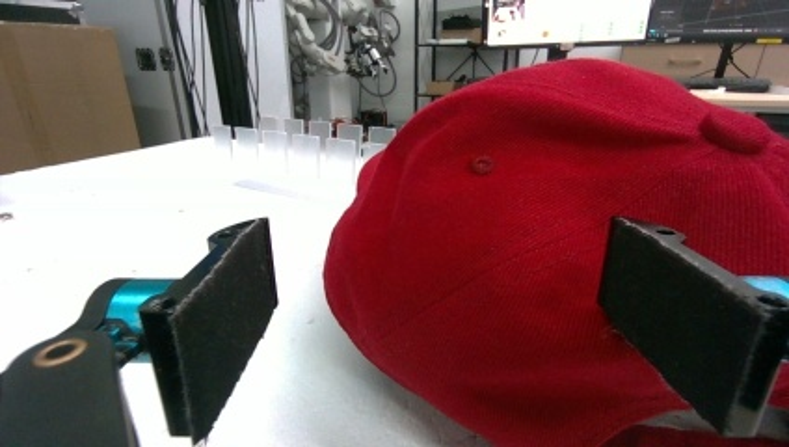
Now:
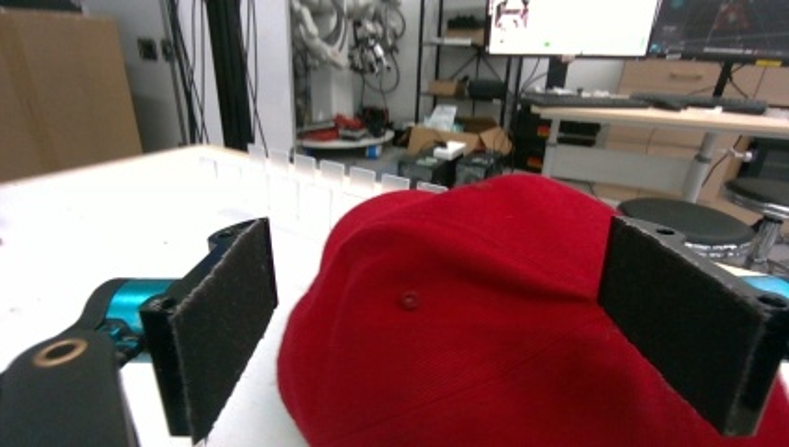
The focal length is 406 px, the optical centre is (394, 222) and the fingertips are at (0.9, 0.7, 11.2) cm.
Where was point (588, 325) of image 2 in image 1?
[698, 160]
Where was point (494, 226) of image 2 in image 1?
[569, 83]
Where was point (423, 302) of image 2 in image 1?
[498, 165]
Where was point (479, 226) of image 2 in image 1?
[553, 83]
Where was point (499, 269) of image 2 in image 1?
[580, 119]
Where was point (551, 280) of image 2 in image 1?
[640, 126]
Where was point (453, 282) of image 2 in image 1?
[526, 142]
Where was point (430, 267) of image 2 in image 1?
[499, 129]
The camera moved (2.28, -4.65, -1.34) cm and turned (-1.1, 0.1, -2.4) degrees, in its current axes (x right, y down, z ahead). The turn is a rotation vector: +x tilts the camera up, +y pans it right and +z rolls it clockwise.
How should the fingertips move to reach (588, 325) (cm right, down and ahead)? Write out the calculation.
Same point in image 1: (698, 160)
Lens distortion: small
Without the rotation = (698, 160) rotated by (1.1, -0.1, 2.4) degrees = (700, 165)
Parallax in y = 165 - 325 = -160 px
Pixels from centre = 165 - 222 = -57 px
Depth = (focal length · move down - pixels from centre · move ahead) / parallax = (406 · (-4.65) - (-57) · (-1.34)) / (-160) = (-1887.9 - 76.38) / (-160) = -1964.28 / (-160) = 12.3 cm
Right of the camera = (x - centre x) · depth / focal length = (588 - 394) · 12.3 / 406 = 5.9 cm
Down from the camera = (y - centre y) · depth / focal length = (325 - 222) · 12.3 / 406 = 3.1 cm
From the fingertips = (right, down, depth) - fingertips = (5.9, 3.1, 12.3) - (0.9, 0.7, 11.2) = (5.0, 2.4, 1.1) cm
Between the fingers? no
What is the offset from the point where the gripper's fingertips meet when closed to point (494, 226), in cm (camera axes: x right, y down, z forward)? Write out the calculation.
Same point in image 1: (569, 83)
Lens distortion: small
Without the rotation = (569, 83) rotated by (1.1, -0.1, 2.4) degrees = (575, 82)
Parallax in y = 82 - 226 = -144 px
Pixels from centre = 82 - 222 = -140 px
Depth = (focal length · move down - pixels from centre · move ahead) / parallax = (406 · (-4.65) - (-140) · (-1.34)) / (-144) = (-1887.9 - 187.6) / (-144) = -2075.5 / (-144) = 14.4 cm
Right of the camera = (x - centre x) · depth / focal length = (494 - 394) · 14.4 / 406 = 3.5 cm
Down from the camera = (y - centre y) · depth / focal length = (226 - 222) · 14.4 / 406 = 0.1 cm
From the fingertips = (right, down, depth) - fingertips = (3.5, 0.1, 14.4) - (0.9, 0.7, 11.2) = (2.6, -0.6, 3.2) cm
Between the fingers? no
